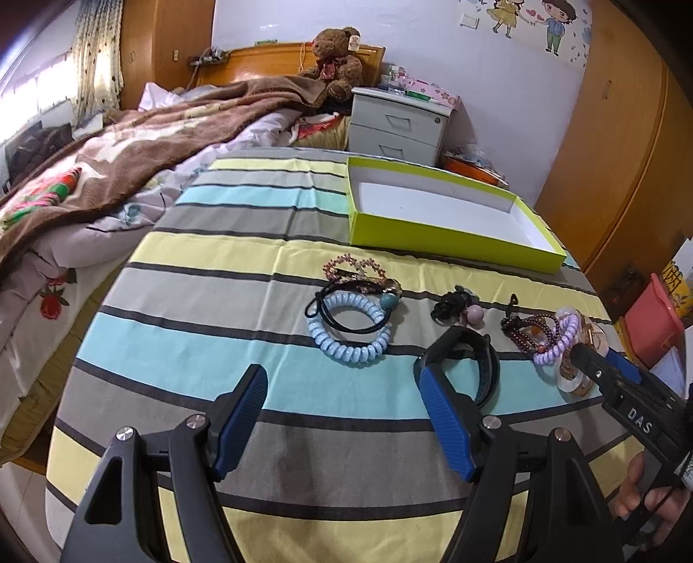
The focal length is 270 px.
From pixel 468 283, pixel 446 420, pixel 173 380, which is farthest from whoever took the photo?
pixel 468 283

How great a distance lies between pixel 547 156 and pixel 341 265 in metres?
1.544

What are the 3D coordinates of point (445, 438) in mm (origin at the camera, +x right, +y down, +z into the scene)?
(37, 51, 82)

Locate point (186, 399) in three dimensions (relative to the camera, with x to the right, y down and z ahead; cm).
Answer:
(-9.1, 5.9, 12.8)

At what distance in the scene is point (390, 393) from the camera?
0.150 metres

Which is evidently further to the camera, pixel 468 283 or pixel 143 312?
pixel 468 283

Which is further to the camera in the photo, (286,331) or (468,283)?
(468,283)

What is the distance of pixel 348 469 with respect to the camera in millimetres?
118

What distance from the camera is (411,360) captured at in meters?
0.167

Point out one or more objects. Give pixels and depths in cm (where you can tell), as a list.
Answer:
- striped cloth [216,346]: 15.4 cm
- pink bead [474,314]: 18.9 cm
- black wristband [489,368]: 15.2 cm
- dark beaded bracelet [524,328]
- blue spiral hair tie [346,353]
- brown blanket [129,164]

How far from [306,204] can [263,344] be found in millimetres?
174

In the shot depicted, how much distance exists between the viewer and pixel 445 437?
0.082 m

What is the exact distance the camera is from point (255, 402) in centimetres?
9.8

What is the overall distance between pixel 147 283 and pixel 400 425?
0.216 m

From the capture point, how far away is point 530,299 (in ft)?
0.741

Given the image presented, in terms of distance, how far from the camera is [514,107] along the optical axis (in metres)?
0.895

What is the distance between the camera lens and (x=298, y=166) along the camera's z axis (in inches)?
13.57

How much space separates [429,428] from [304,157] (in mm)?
393
